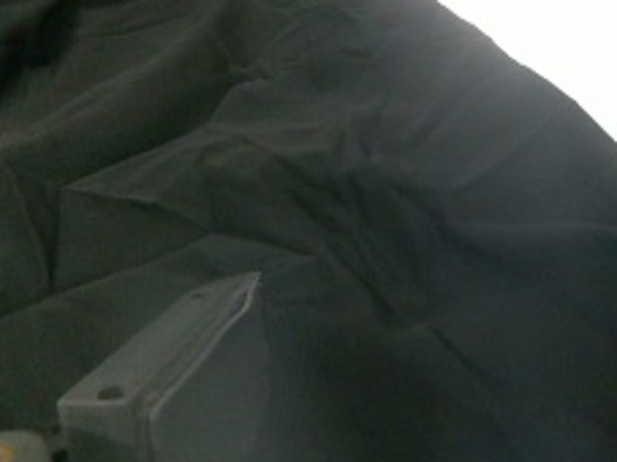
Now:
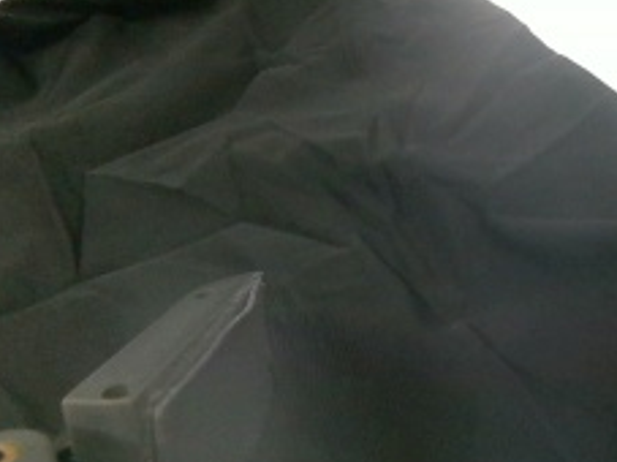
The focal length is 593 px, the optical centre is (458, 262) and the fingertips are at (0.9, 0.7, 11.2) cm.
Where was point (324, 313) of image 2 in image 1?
[292, 319]
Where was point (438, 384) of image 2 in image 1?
[401, 384]
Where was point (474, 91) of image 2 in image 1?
[437, 102]
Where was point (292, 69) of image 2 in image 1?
[263, 84]
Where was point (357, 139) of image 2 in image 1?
[324, 152]
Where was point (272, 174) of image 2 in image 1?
[243, 187]
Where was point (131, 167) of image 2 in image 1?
[106, 181]
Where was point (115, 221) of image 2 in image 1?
[90, 234]
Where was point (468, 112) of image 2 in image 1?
[432, 123]
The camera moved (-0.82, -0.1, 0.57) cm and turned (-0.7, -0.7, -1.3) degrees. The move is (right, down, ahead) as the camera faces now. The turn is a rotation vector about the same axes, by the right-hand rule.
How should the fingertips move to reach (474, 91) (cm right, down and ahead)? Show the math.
Same point in image 1: (437, 102)
Lens distortion: small
Corrected for the turn = (437, 102) rotated by (0.7, 0.7, 1.3) degrees = (448, 94)
Disparity in x = 448 - 474 = -26 px
Pixels from centre = 448 - 458 = -10 px
Depth = (focal length * move right - pixels from centre * move ahead) / disparity = (593 * (-0.82) - (-10) * 0.57) / (-26) = (-486.26 - (-5.7)) / (-26) = -480.56 / (-26) = 18.5 cm
Right of the camera = (x - centre x) * depth / focal length = (474 - 458) * 18.5 / 593 = 0.5 cm
Down from the camera = (y - centre y) * depth / focal length = (91 - 262) * 18.5 / 593 = -5.3 cm
From the fingertips = (right, down, depth) - fingertips = (0.5, -5.3, 18.5) - (0.9, 0.7, 11.2) = (-0.4, -6.0, 7.3) cm
Between the fingers? no
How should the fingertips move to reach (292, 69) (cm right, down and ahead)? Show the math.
Same point in image 1: (263, 84)
Lens distortion: small
Corrected for the turn = (263, 84) rotated by (0.7, 0.7, 1.3) degrees = (274, 72)
Disparity in x = 274 - 292 = -18 px
Pixels from centre = 274 - 458 = -184 px
Depth = (focal length * move right - pixels from centre * move ahead) / disparity = (593 * (-0.82) - (-184) * 0.57) / (-18) = (-486.26 - (-104.88)) / (-18) = -381.38 / (-18) = 21.2 cm
Right of the camera = (x - centre x) * depth / focal length = (292 - 458) * 21.2 / 593 = -5.9 cm
Down from the camera = (y - centre y) * depth / focal length = (69 - 262) * 21.2 / 593 = -6.9 cm
From the fingertips = (right, down, depth) - fingertips = (-5.9, -6.9, 21.2) - (0.9, 0.7, 11.2) = (-6.8, -7.6, 10.0) cm
Between the fingers? no
